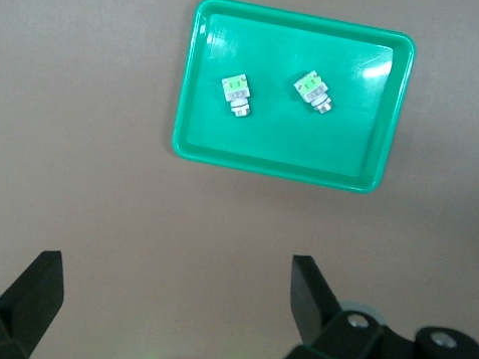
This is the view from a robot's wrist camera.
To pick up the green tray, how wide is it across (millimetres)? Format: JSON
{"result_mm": 335}
